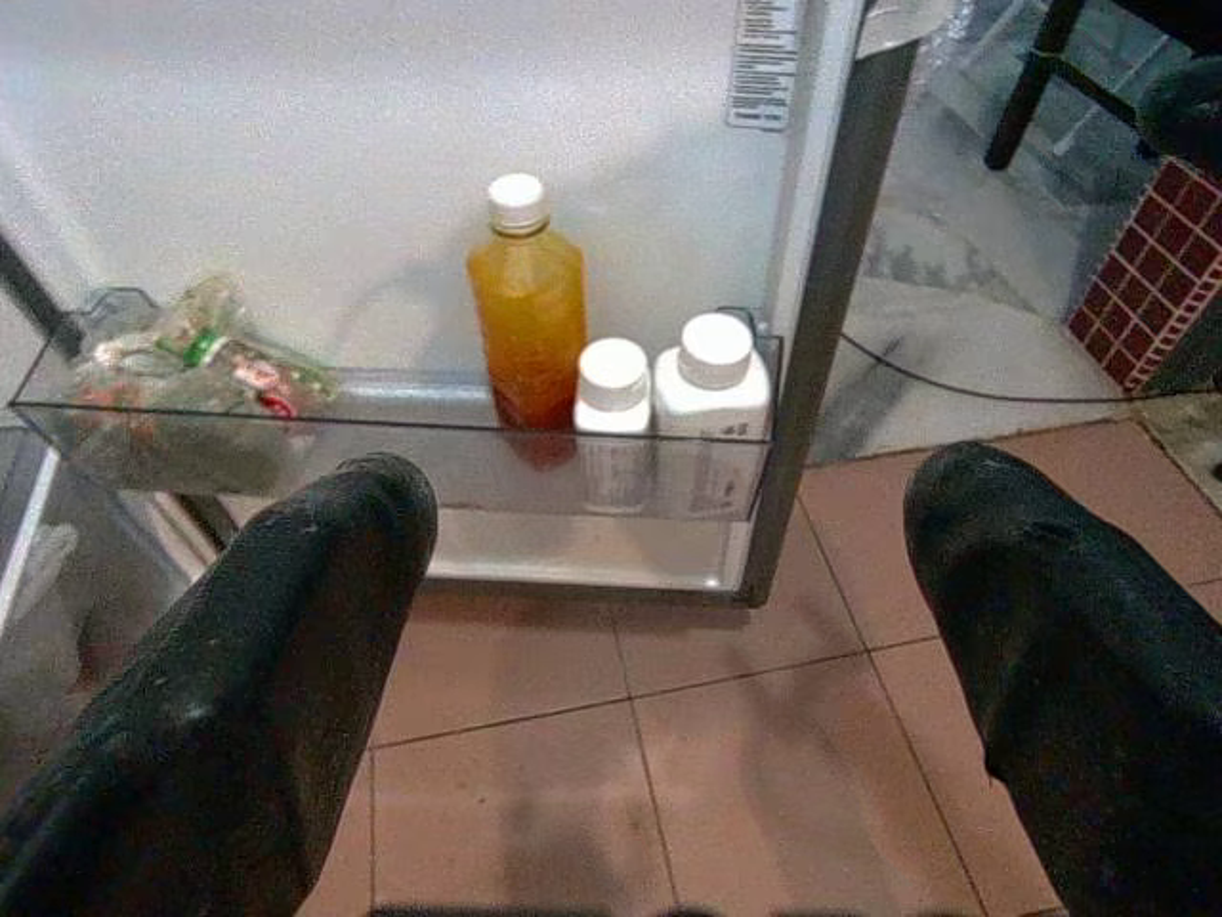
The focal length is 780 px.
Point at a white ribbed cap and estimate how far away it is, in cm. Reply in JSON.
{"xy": [520, 211], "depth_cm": 41.0}
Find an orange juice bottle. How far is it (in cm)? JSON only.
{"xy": [524, 272], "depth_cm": 42.9}
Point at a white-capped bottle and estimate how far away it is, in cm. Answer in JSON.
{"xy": [613, 367], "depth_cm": 44.7}
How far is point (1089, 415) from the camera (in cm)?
108.5
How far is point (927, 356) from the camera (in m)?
1.157
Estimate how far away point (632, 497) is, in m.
0.507
